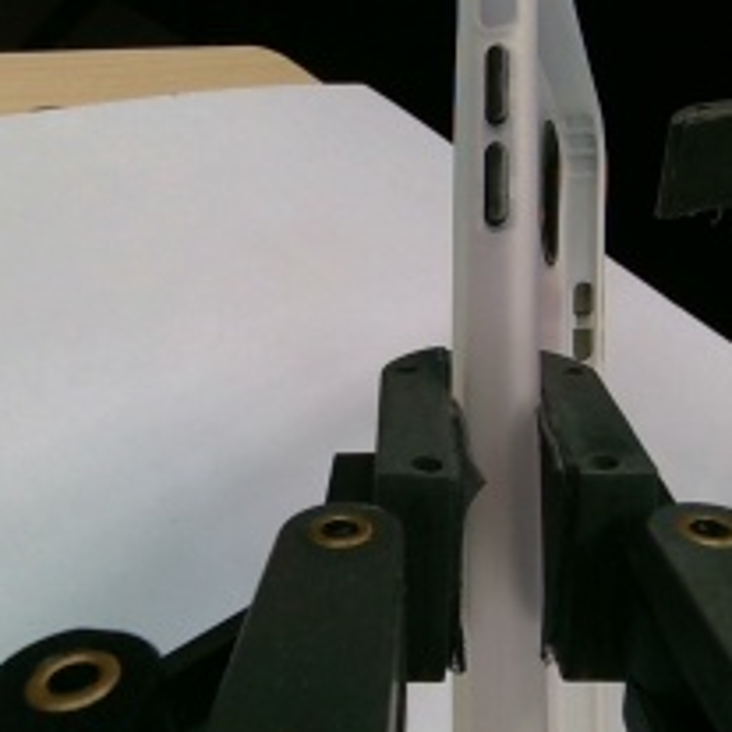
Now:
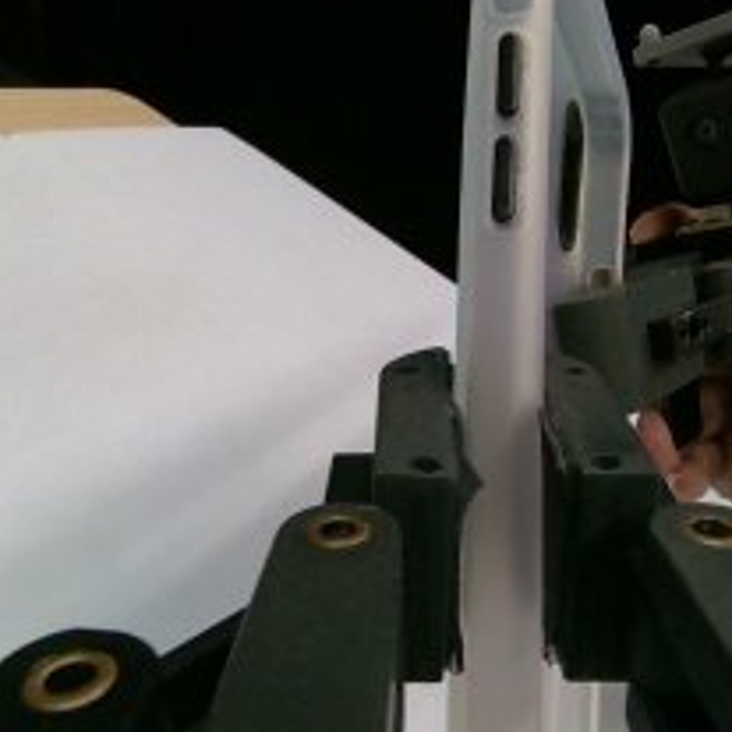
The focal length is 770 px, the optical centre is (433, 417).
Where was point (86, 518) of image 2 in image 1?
[257, 461]
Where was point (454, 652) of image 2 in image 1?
on the gripper
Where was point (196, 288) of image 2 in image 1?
[345, 245]
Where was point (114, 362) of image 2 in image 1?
[276, 316]
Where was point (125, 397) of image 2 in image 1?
[286, 350]
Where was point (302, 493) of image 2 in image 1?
hidden
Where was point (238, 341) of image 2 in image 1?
[386, 298]
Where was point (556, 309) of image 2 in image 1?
moved
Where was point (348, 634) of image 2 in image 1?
on the gripper
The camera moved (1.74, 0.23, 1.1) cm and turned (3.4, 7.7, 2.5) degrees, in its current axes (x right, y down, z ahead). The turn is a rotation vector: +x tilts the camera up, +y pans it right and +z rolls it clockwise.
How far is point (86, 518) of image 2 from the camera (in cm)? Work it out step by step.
Match in image 1: (257, 461)
Lens distortion: small
With the camera's turn undone = (257, 461) rotated by (-3.4, -7.7, -2.5) degrees = (146, 520)
Shift in x = 146 - 86 = 60 px
Pixels from centre = 146 - 433 = -287 px
Depth = (focal length · move right - pixels from centre · move ahead) / shift = (770 · 1.74 - (-287) · 1.1) / 60 = (1339.8 - (-315.7)) / 60 = 1655.5 / 60 = 27.6 cm
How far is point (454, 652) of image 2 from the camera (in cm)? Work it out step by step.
Match in image 1: it moves with the camera, so can't triangulate
Depth by eye ≈ 9.2 cm
